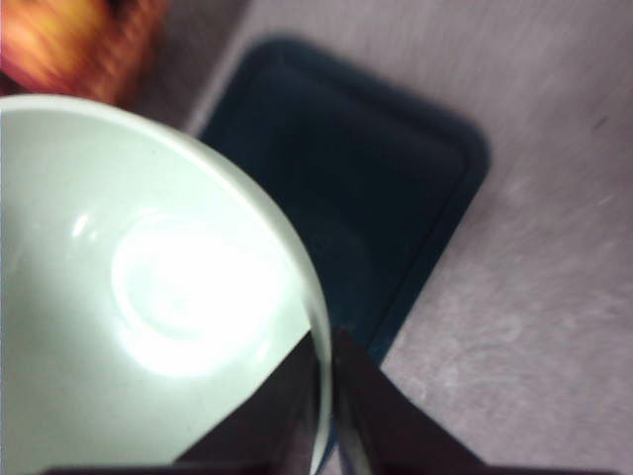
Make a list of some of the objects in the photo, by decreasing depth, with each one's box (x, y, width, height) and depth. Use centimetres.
- dark blue tray: [201, 39, 287, 323], 25.2 cm
- brown woven basket: [0, 0, 169, 107], 24.4 cm
- red yellow fruit: [0, 0, 113, 93], 21.8 cm

